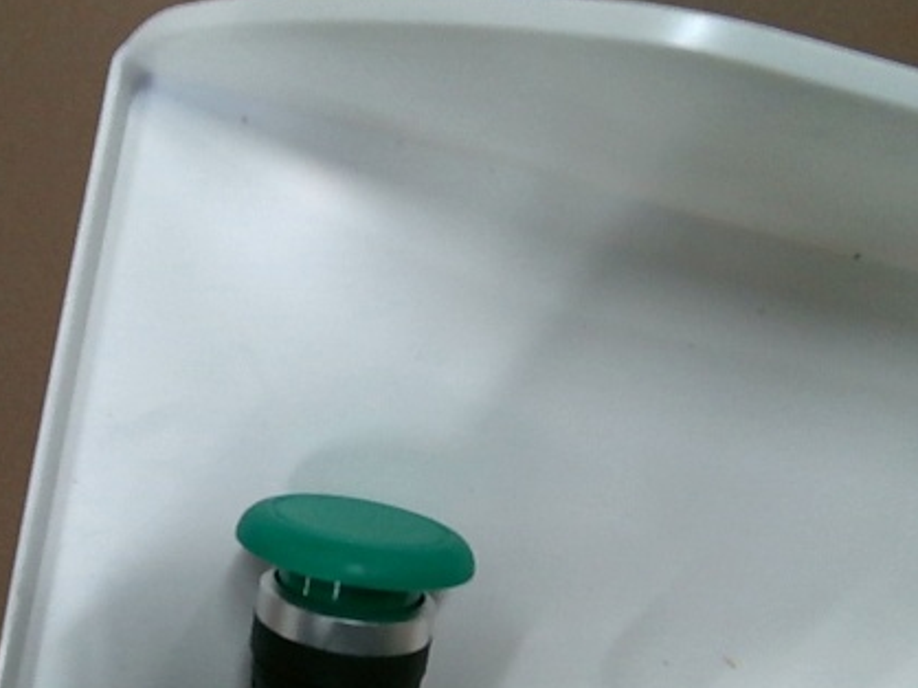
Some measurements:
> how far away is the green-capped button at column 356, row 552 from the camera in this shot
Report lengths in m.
Its depth is about 0.125 m.
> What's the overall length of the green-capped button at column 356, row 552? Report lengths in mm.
Roughly 35 mm at its longest.
